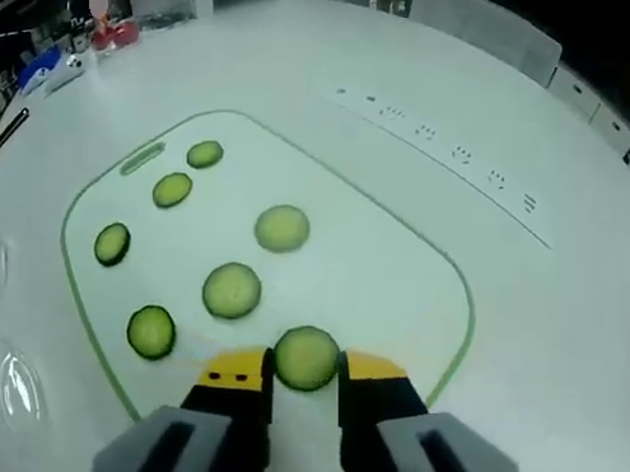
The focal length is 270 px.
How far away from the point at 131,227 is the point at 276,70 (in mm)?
256

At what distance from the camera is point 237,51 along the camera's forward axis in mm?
330

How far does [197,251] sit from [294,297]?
6.4cm

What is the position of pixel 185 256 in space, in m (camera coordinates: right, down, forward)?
(-0.078, 0.013, 0.147)

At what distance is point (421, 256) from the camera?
157 mm

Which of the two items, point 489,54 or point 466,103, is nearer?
point 466,103

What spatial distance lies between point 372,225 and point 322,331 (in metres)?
0.073

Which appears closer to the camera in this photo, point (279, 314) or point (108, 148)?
point (279, 314)

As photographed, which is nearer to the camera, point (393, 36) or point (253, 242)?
point (253, 242)

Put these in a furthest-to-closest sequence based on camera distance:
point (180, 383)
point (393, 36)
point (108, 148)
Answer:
point (393, 36), point (108, 148), point (180, 383)

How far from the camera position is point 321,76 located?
0.281m

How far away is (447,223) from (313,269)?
4.04 inches

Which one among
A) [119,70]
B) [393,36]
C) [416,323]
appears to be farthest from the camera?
[393,36]

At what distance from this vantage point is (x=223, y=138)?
20.5cm

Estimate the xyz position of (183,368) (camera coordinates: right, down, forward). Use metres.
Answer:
(-0.067, 0.069, 0.115)

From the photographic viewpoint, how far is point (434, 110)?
0.849ft

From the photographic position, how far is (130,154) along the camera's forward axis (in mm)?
200

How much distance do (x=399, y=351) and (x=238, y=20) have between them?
68.7cm

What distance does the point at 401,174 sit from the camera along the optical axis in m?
0.198

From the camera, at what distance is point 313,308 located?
13.7 cm

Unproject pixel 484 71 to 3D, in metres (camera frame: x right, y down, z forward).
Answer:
(0.340, -0.318, 0.378)

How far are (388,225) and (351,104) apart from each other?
0.151 metres

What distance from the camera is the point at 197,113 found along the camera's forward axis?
23.2 centimetres
